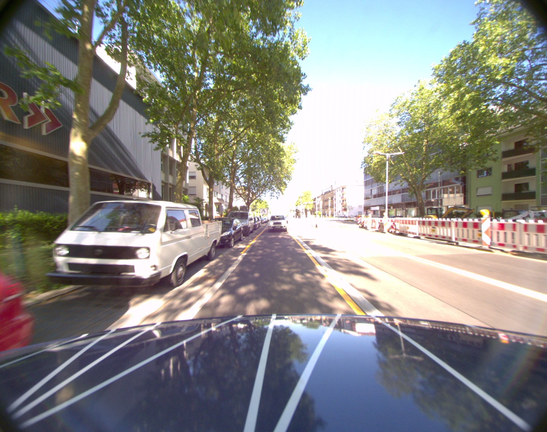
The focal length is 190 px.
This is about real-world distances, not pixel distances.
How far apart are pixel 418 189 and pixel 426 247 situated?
26.4 m

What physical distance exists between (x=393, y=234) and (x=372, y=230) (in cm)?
330

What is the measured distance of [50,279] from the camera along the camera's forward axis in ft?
10.7

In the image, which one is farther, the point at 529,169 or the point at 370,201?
the point at 370,201

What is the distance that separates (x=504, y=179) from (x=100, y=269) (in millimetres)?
39656

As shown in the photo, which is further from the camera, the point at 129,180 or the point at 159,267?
the point at 129,180

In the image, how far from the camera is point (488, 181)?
2751cm

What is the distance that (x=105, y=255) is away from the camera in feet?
10.3

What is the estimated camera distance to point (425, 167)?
28471mm

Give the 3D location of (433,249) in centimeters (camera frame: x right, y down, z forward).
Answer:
(662, 131, 800)

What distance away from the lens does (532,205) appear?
23.6 meters

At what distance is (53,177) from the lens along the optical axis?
1056cm

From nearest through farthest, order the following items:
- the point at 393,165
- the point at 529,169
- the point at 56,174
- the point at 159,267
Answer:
the point at 159,267, the point at 56,174, the point at 529,169, the point at 393,165

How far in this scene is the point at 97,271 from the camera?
10.3 feet

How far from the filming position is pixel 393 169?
32131 mm

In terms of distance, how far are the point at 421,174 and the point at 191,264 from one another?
37.8 meters

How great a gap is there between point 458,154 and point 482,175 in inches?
288

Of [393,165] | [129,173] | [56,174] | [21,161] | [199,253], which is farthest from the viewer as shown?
[393,165]

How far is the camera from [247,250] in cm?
960

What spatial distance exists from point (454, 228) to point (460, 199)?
32156 millimetres

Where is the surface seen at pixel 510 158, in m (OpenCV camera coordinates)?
(30.61, -7.66, 24.92)

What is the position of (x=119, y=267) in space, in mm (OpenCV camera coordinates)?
(-2587, 832, 3211)

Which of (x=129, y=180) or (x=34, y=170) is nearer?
(x=34, y=170)
